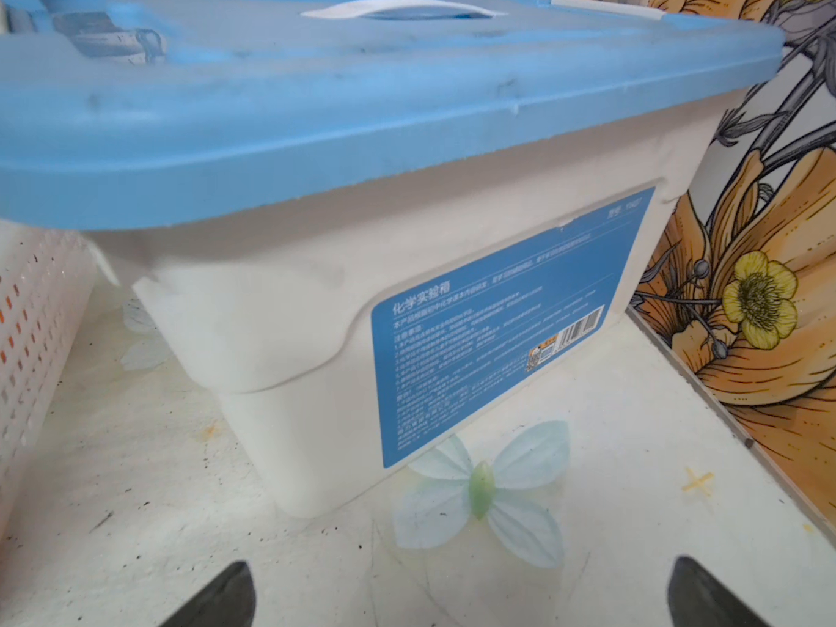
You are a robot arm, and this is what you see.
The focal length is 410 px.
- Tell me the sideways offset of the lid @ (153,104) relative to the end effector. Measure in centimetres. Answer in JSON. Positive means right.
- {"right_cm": -5.2}
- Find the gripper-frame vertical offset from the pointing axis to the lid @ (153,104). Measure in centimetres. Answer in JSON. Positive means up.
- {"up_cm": 9.0}
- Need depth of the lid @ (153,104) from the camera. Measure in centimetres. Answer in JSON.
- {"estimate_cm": 7.0}
